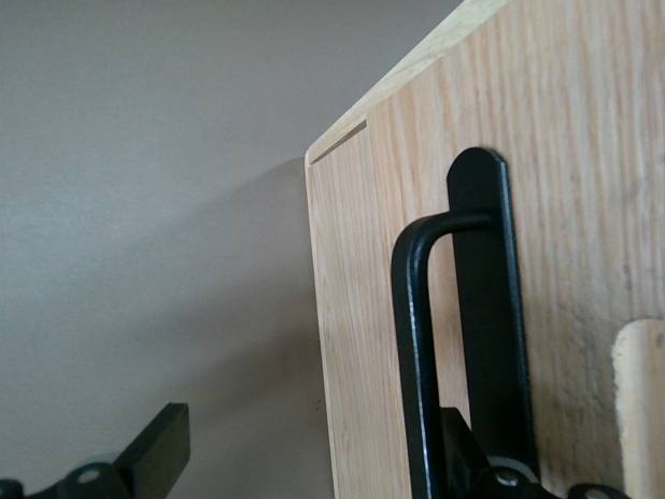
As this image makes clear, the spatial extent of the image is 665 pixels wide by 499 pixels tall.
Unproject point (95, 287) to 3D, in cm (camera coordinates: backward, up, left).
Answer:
(-32.8, -3.0, 18.6)

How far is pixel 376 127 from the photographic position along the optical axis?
0.23 meters

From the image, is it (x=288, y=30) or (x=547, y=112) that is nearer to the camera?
(x=547, y=112)

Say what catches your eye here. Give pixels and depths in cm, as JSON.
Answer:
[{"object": "pale drawer panel", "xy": [572, 208], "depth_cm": 11.8}, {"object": "handle", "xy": [418, 359], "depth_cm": 12.8}]

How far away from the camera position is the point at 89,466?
103 mm

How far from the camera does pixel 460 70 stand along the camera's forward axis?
0.524ft

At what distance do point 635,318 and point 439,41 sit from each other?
0.13 meters

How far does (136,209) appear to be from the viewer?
0.34 metres

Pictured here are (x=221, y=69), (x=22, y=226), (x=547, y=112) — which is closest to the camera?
(x=547, y=112)

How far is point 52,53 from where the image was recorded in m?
0.32

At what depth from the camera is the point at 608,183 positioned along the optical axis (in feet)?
0.35

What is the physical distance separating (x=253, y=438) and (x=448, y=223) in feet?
1.01

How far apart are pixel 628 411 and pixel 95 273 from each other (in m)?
0.34

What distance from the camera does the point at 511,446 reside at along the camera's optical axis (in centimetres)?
14.2

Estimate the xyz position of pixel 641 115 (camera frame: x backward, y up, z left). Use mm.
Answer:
(-99, 32, -74)

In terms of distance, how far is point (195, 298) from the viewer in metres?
0.35

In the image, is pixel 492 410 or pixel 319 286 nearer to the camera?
pixel 492 410

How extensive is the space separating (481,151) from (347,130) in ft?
0.46
